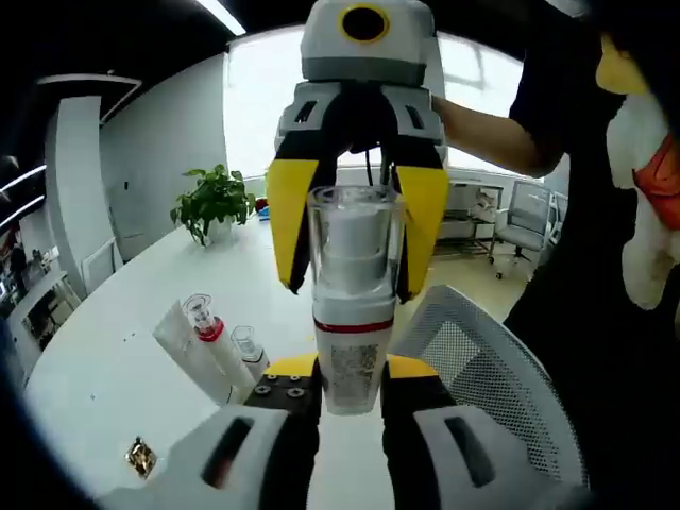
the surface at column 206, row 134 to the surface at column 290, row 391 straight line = 2781 mm
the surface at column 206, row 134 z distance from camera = 1912 mm
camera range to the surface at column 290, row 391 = 70 mm
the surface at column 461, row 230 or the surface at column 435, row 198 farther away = the surface at column 461, row 230
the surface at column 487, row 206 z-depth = 1950 mm
